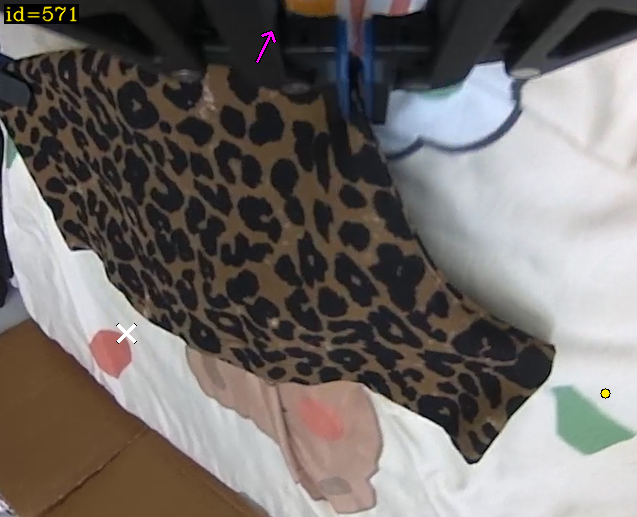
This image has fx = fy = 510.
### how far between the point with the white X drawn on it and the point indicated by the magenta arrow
39.4 centimeters

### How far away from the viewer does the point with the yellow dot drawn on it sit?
18.9 centimeters

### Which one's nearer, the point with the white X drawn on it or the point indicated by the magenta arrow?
the point indicated by the magenta arrow

